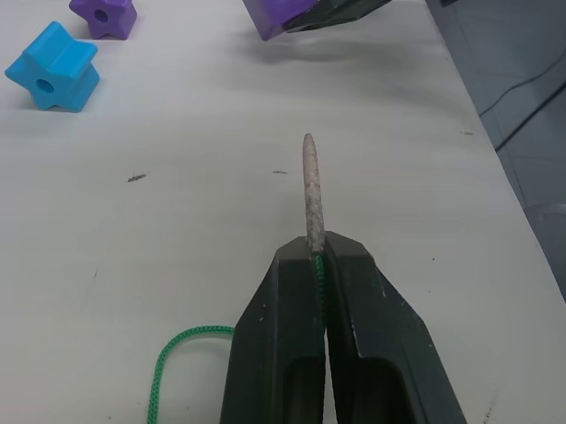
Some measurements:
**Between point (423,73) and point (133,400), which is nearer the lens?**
Point (133,400) sits closer.

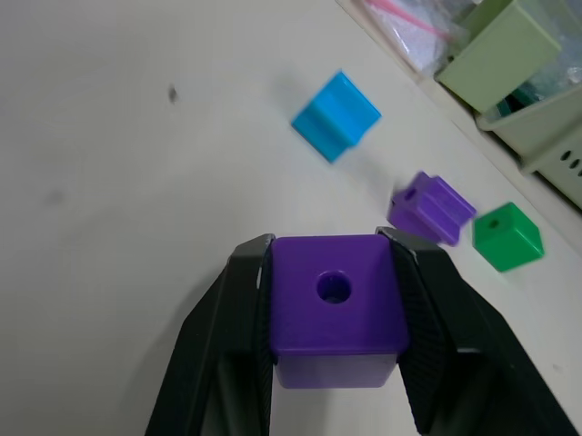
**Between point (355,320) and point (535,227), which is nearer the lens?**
Point (355,320) sits closer.

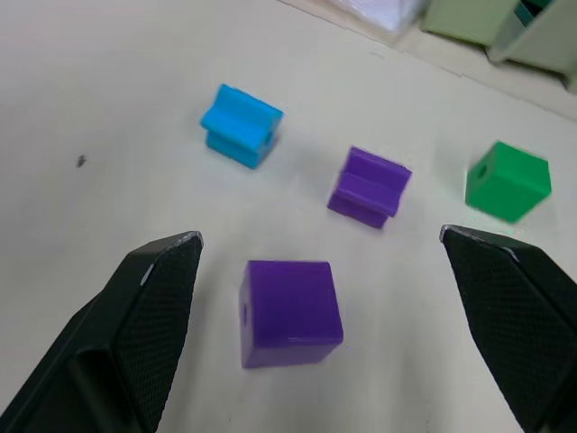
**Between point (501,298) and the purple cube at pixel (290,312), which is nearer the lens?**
Point (501,298) sits closer.

